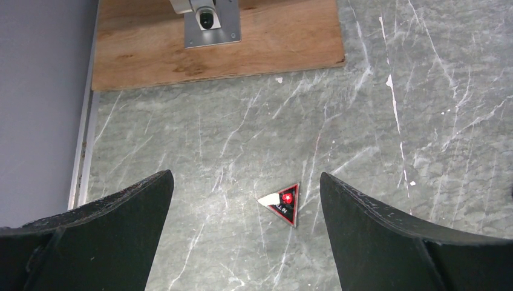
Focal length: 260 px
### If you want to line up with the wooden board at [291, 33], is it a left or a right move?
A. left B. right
B. right

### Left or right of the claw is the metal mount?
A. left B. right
A. left

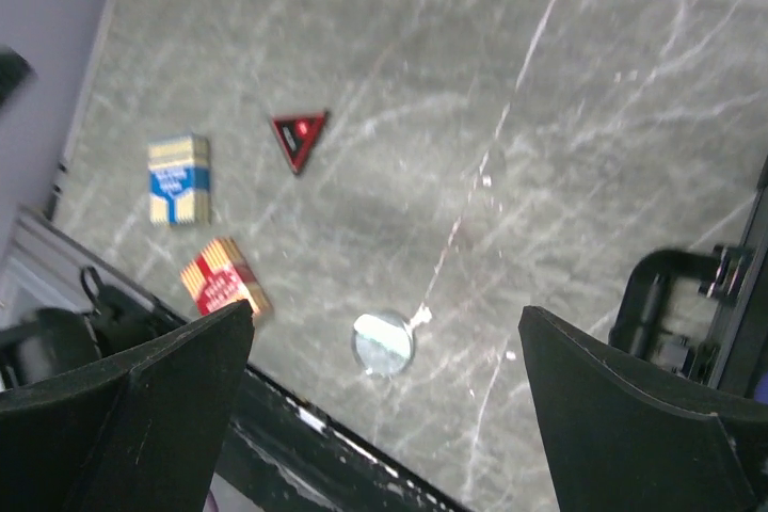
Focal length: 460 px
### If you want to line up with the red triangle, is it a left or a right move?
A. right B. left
B. left

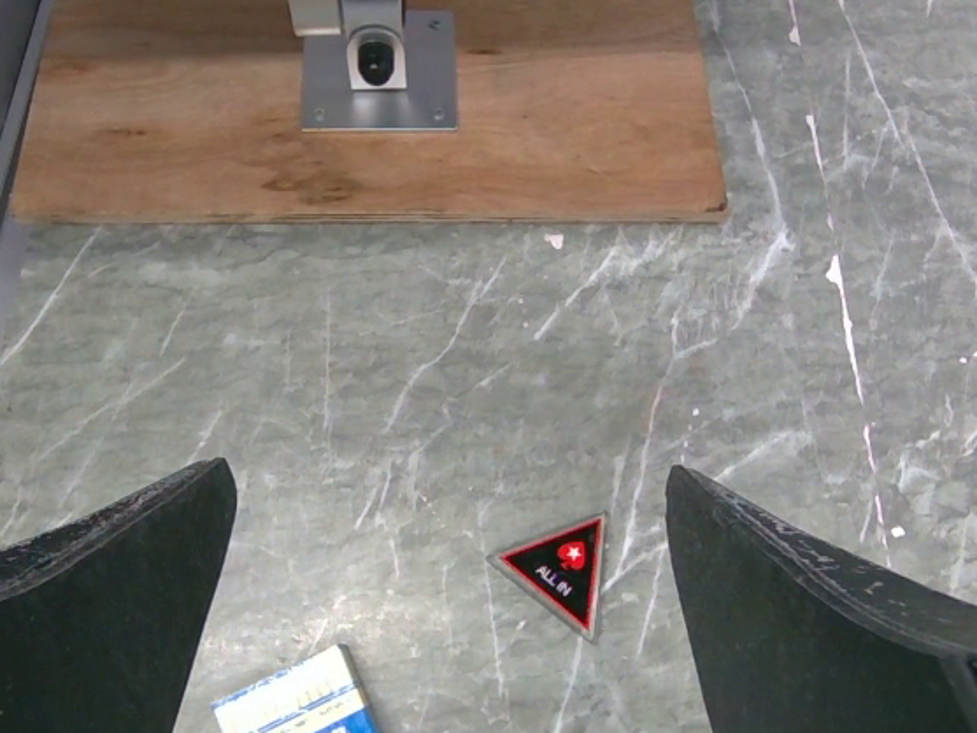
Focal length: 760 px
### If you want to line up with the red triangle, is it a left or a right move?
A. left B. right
B. right

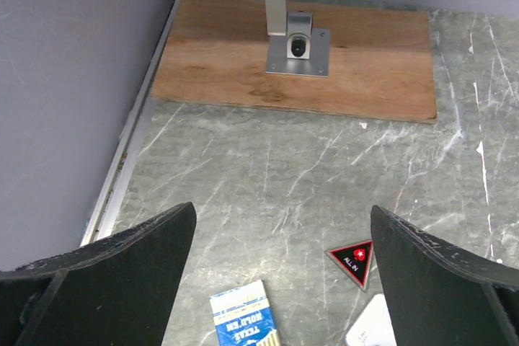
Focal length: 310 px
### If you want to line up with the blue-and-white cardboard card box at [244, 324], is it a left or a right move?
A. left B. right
A. left

